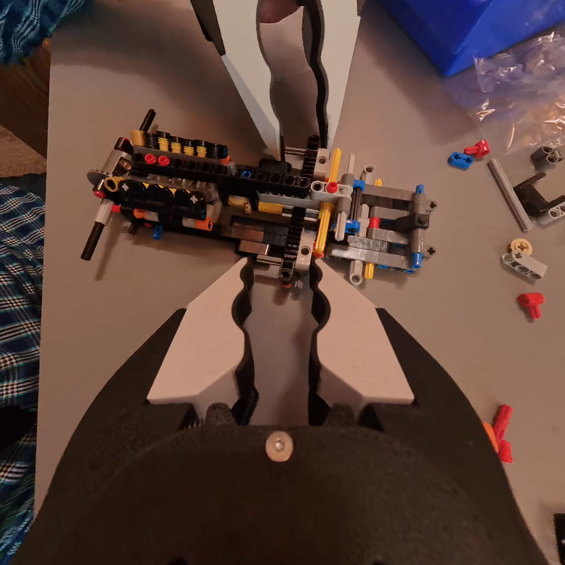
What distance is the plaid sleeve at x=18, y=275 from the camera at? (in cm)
18.5
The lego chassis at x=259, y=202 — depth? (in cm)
14.9
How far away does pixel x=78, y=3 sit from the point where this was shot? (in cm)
19.7
